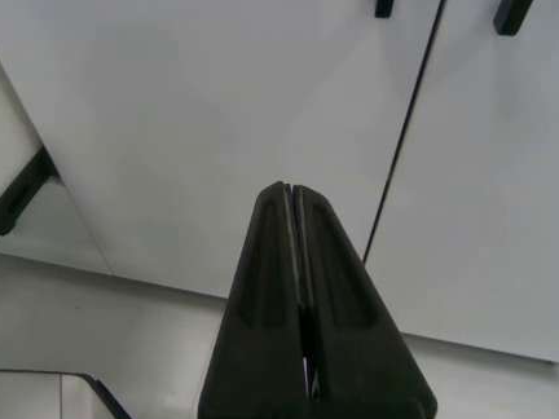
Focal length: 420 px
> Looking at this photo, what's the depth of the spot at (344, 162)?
approx. 43.7 cm
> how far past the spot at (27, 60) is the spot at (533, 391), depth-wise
approx. 30.3 cm
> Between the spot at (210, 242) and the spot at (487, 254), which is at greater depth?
the spot at (210, 242)
